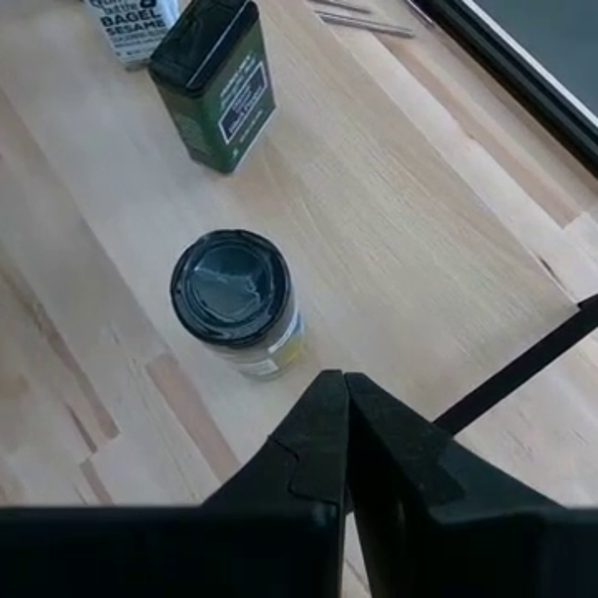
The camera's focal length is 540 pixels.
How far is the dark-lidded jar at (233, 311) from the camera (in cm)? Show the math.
Actual span ≈ 4.2 cm
Endpoints: (204, 341), (284, 261)
Apparent span = √((284 - 204)² + (341 - 261)²) = 113 px
Depth = focal length · actual span / apparent span = 540 · 4.2 / 113 = 20.1 cm
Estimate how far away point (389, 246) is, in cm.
30.2
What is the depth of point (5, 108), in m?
0.520
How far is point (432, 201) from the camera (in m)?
0.307
